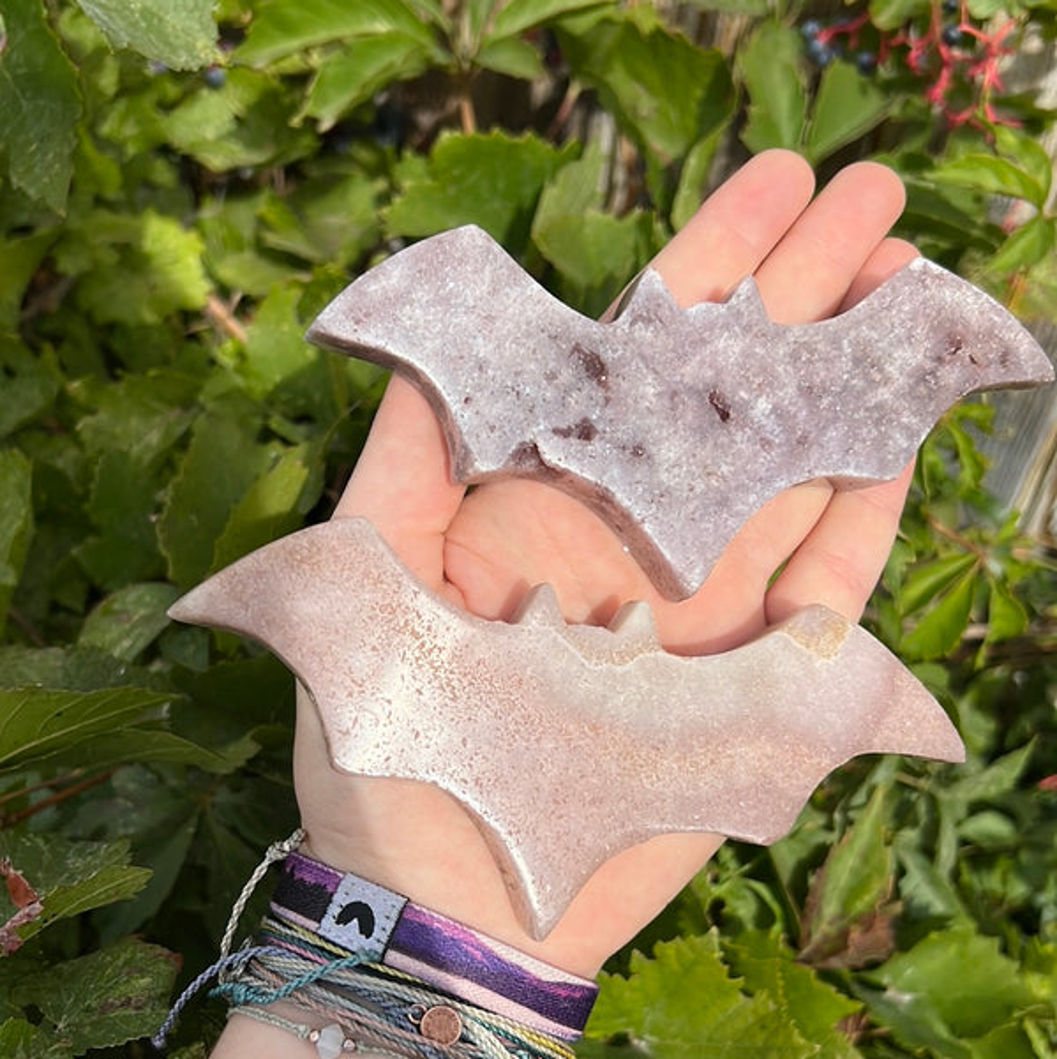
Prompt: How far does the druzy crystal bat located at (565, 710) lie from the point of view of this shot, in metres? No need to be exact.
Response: 0.32

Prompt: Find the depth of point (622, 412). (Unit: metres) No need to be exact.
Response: 0.34

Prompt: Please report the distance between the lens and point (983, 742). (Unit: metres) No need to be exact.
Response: 0.43

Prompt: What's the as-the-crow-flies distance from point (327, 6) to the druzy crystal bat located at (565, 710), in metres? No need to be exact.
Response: 0.17

